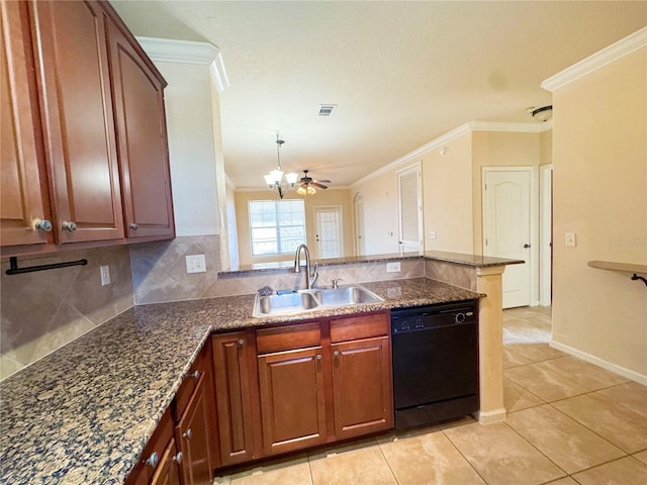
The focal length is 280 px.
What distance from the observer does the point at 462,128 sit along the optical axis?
12.0 feet

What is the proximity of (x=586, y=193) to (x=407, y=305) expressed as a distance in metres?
2.13

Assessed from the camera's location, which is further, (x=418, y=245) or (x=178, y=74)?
(x=418, y=245)

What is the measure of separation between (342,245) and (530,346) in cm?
612

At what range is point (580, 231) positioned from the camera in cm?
250

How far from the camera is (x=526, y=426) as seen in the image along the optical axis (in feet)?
5.95

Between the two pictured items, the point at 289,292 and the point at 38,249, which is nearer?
the point at 38,249

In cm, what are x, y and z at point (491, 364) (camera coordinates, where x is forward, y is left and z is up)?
(184, -112, -81)

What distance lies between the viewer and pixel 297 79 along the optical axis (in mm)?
2316

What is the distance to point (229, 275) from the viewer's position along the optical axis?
79.3 inches

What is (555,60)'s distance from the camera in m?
2.24

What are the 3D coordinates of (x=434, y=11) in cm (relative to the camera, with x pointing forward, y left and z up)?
(165, -66, 138)

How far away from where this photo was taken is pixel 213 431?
4.76 feet

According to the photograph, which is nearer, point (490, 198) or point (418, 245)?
point (490, 198)

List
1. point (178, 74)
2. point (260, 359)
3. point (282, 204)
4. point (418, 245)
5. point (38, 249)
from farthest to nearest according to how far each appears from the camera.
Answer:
point (282, 204) → point (418, 245) → point (178, 74) → point (260, 359) → point (38, 249)

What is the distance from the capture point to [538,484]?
141 centimetres

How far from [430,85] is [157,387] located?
2931 millimetres

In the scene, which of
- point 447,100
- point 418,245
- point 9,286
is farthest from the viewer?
point 418,245

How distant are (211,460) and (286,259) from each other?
663 cm

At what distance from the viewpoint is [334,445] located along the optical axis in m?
1.73

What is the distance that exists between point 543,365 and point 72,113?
3.64 meters

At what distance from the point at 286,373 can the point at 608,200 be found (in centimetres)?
289

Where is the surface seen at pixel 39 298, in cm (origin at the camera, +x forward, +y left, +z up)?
(115, 118, -23)
